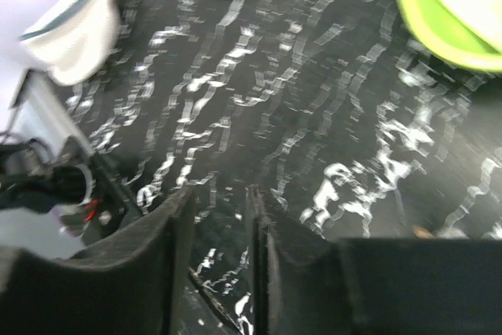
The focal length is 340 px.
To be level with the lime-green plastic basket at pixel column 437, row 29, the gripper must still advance 13 centimeters.
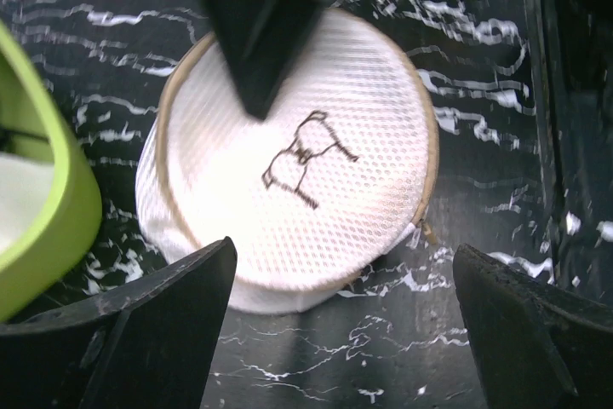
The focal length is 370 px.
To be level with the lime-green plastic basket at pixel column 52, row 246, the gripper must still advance 4 centimeters.
